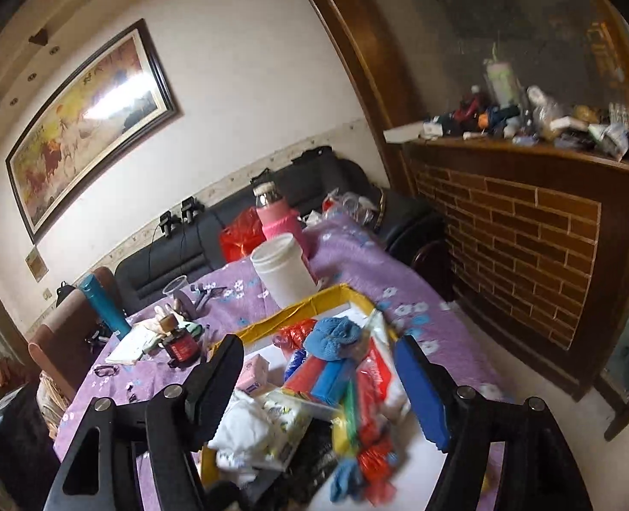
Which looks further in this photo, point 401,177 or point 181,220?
point 181,220

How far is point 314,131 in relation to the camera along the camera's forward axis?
166.4 cm

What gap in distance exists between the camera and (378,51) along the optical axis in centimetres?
106.2

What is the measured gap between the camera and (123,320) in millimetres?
650

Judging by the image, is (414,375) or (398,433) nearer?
(414,375)

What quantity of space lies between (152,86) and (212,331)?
6.013ft

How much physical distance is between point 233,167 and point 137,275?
995 millimetres

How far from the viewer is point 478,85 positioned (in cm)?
71.5

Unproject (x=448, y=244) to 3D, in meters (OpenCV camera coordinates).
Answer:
(0.630, -0.057, 1.132)

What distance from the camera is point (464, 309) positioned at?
3.722ft

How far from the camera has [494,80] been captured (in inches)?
23.90

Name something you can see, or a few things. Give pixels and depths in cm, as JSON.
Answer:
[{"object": "blue knitted cloth", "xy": [335, 337], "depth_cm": 26.0}]

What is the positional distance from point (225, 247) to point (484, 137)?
1.272 m

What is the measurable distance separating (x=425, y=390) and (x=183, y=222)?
71.98 inches

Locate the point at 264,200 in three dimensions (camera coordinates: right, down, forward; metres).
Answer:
(-0.105, -0.115, 0.539)

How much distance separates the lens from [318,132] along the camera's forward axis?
1.671m

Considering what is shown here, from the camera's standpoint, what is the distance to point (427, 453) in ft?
0.534

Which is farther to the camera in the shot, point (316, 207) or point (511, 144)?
point (316, 207)
